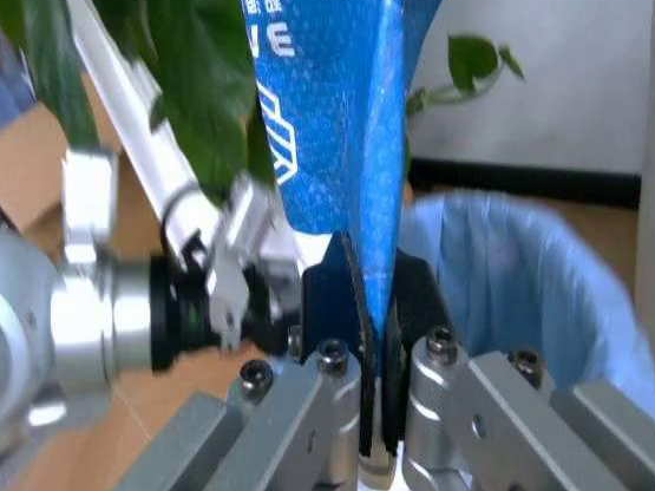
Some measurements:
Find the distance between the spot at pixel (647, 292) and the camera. Roughly 404 mm from the viewpoint.
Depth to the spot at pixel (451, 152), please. Its depth is about 1032 mm.
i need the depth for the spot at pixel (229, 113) It's about 417 mm away.
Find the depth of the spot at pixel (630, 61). The camera is 695 mm from the spot at pixel (630, 61).
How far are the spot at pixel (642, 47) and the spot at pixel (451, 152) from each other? 425 mm
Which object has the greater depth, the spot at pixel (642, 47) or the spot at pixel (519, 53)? I'd go with the spot at pixel (519, 53).
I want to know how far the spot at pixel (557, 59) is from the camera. About 773 mm.
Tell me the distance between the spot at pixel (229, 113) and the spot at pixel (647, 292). My estimate is 467 mm.
